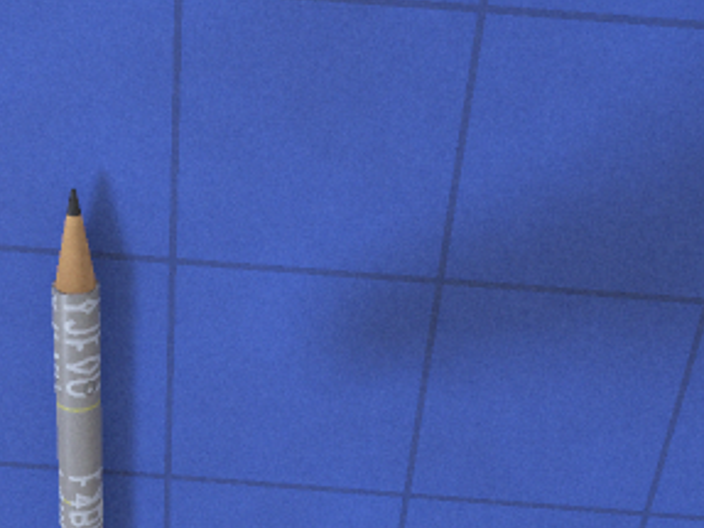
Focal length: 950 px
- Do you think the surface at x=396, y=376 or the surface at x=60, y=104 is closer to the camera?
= surface at x=60, y=104
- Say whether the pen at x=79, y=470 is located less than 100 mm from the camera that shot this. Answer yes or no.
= no
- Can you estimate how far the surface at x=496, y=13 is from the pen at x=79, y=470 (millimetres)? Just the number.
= 100
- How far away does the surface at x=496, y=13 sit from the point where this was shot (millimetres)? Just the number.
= 137
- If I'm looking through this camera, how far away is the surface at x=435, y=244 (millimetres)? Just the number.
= 152
